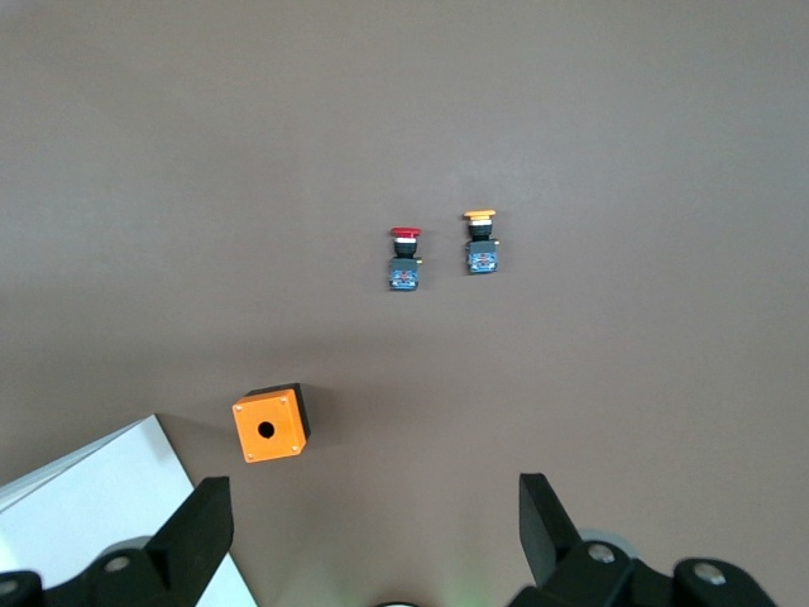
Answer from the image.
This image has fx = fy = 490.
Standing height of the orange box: 6.3 centimeters
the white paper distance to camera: 46.2 centimeters
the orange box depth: 60.8 centimeters
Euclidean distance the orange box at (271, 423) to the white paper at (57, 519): 22.7 centimeters
